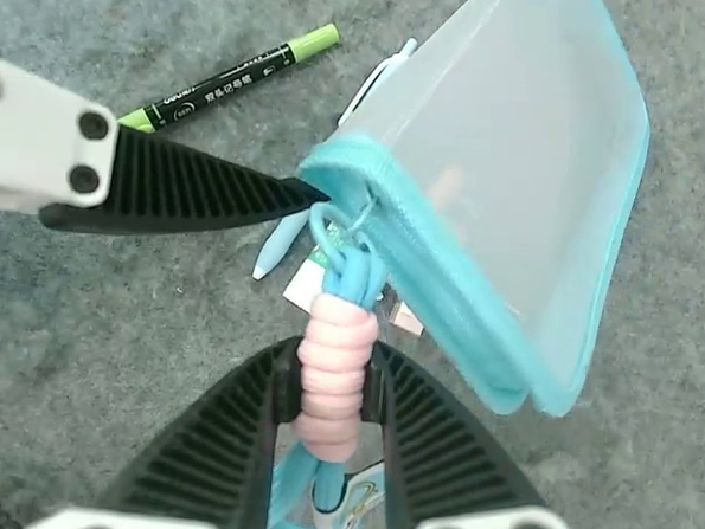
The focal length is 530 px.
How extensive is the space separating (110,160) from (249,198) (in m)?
0.041

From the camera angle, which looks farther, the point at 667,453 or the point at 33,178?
the point at 667,453

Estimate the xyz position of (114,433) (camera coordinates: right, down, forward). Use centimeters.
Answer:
(-11.4, 8.1, 25.9)

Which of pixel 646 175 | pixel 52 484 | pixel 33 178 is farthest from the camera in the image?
pixel 646 175

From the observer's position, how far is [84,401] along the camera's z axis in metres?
0.258

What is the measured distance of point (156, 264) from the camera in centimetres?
26.3

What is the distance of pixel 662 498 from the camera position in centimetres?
29.4

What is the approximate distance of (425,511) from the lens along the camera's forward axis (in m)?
0.082

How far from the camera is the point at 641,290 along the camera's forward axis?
0.297 m

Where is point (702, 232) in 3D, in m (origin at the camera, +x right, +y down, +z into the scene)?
(0.202, -0.018, 0.304)

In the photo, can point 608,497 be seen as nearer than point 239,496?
No

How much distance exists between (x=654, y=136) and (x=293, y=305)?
0.740 ft

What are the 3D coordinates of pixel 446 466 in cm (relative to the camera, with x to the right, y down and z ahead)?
(1.6, 3.5, 9.1)

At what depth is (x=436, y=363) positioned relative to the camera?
27.9 centimetres

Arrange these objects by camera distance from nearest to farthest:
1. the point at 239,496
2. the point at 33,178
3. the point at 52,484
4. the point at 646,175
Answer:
1. the point at 239,496
2. the point at 33,178
3. the point at 52,484
4. the point at 646,175

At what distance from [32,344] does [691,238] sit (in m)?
0.352

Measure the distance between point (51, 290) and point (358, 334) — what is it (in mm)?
193

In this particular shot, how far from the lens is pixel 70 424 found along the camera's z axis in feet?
0.843

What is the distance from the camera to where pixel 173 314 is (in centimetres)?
26.4

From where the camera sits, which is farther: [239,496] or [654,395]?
[654,395]

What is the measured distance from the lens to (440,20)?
0.287 metres

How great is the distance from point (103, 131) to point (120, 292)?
0.158m

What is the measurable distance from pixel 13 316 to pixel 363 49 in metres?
0.215
